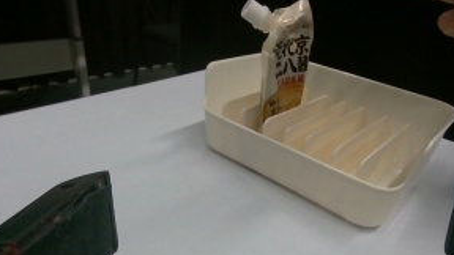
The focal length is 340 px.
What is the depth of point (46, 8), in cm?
162.3
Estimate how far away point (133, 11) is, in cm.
218.2
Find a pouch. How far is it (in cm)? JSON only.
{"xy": [281, 52], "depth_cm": 32.2}
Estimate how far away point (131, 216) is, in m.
0.29
